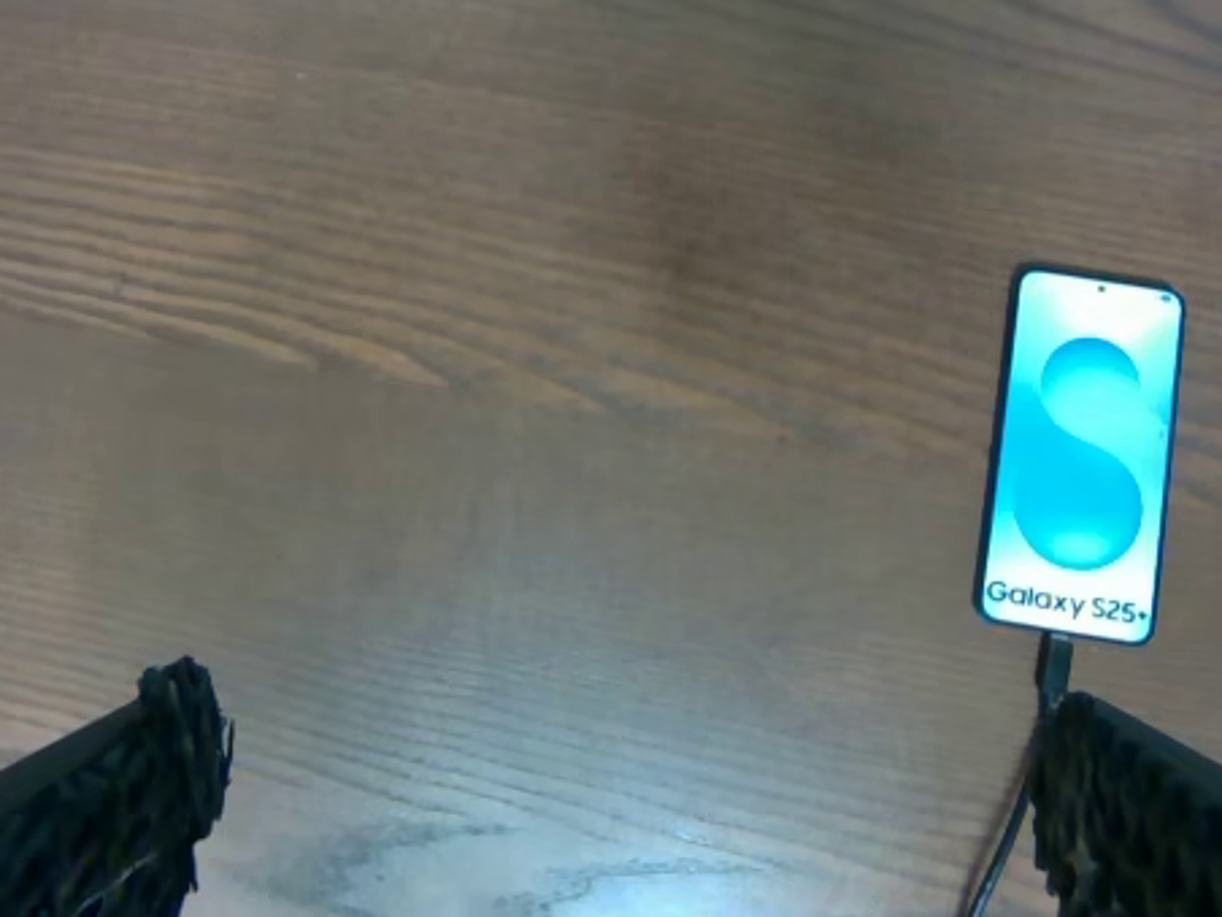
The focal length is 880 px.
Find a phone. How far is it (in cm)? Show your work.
Pixel: (1082, 461)
Opposite edges: (1061, 632), (1102, 275)
Span in the image = sqrt((1102 - 1061)**2 + (632 - 275)**2) = 359 px
Physical span ~ 15.7 cm
Depth = focal length * physical span / span in the image = 880 * 15.7 / 359 = 38.5 cm
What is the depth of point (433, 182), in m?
0.41
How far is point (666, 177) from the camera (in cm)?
40.4
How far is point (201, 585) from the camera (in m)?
0.38
